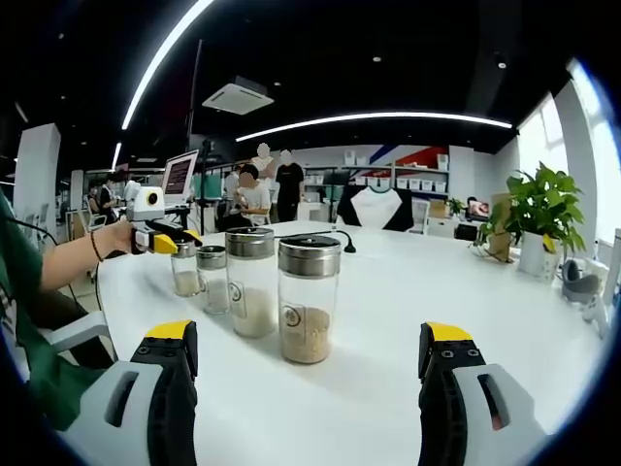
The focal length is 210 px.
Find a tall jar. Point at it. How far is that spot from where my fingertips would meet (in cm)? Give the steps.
Where the fingertips would meet: at (325, 316), depth: about 12.8 cm
Tall jar: at (309, 259), depth: about 15.2 cm
Ahead = object depth - fingertip depth = 15.2 - 12.8 = 2.4 cm
Right of the fingertips: about -1.1 cm
Down from the fingertips: about -3.5 cm
Distance = sqrt(ahead^2 + right^2 + down^2) = sqrt(2.4^2 + (-1.1)^2 + (-3.5)^2) = 4.4 cm
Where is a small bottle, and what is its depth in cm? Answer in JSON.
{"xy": [210, 256], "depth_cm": 23.2}
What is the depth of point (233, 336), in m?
0.21
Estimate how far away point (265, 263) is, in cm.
19.6
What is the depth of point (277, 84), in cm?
240.5
